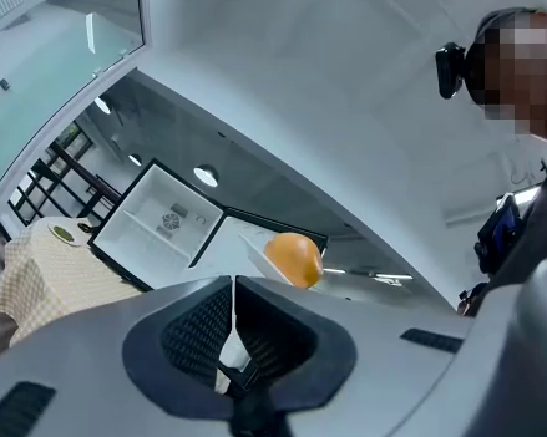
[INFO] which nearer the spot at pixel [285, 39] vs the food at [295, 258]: food at [295, 258]
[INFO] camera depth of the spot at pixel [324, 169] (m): 2.06
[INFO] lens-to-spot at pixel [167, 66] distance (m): 1.42
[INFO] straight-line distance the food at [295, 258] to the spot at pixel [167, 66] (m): 2.38
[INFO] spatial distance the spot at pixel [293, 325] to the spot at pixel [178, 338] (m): 0.05
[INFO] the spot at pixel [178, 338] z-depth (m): 0.06
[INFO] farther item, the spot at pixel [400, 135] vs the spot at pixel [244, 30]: spot at pixel [400, 135]
